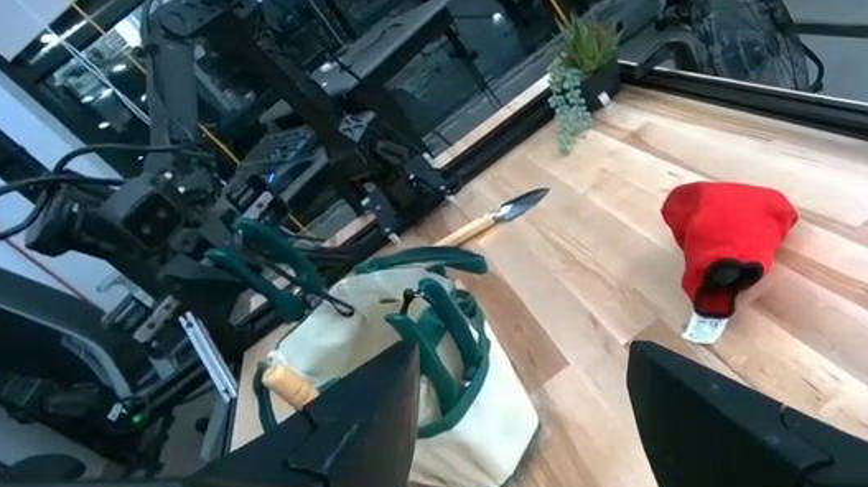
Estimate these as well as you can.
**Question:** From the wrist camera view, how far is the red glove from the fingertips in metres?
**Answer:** 0.340 m away.

